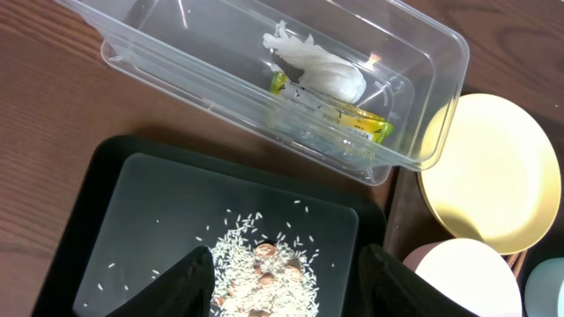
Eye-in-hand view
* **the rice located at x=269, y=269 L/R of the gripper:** Left.
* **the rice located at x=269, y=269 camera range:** 28.2 cm.
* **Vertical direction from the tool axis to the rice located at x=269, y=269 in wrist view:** Down.
